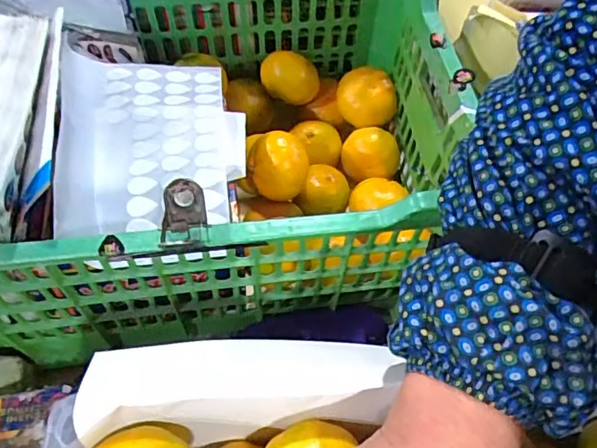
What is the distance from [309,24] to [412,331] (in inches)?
17.11

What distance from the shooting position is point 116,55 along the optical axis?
545mm

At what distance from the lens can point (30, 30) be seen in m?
0.402

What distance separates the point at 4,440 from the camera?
17.26 inches

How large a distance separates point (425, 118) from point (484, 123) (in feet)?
0.715

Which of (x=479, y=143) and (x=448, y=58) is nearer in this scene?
(x=479, y=143)

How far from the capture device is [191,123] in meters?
0.481

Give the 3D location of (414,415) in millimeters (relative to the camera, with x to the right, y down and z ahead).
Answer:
(56, 93, 251)

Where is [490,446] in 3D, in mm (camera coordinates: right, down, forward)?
(86, 100, 232)

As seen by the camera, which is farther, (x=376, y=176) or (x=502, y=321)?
(x=376, y=176)

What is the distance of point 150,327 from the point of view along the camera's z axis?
0.508 m

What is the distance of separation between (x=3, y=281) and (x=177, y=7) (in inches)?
13.13

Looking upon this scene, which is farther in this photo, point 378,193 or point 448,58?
point 378,193

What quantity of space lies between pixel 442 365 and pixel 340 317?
28.5 cm

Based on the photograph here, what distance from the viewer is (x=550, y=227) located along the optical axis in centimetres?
26.1

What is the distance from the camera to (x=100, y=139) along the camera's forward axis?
1.513ft

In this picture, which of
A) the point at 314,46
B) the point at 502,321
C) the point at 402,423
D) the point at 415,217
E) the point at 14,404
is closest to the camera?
the point at 502,321

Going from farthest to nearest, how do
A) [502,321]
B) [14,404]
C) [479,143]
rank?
[14,404] > [479,143] > [502,321]

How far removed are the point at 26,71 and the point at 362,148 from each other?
330 mm

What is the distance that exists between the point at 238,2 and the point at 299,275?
1.014ft

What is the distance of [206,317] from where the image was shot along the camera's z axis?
0.509 meters

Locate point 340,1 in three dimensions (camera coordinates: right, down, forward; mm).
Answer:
(47, -248, 578)

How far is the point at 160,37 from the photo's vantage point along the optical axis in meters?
0.578
